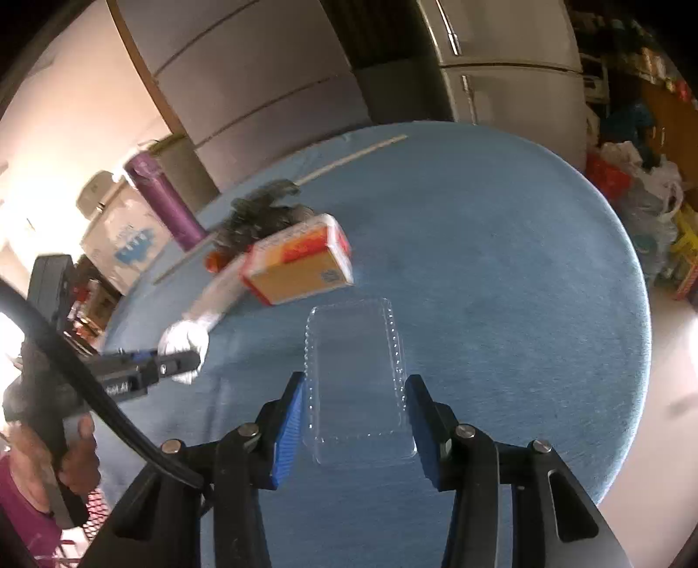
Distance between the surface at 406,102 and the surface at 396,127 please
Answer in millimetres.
732 millimetres

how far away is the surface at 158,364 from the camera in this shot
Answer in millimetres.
154 millimetres

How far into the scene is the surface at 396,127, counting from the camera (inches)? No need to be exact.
20 inches

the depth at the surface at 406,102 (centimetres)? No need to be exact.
97 centimetres

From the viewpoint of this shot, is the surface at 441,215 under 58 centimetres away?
yep

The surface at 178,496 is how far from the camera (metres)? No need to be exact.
0.05 metres

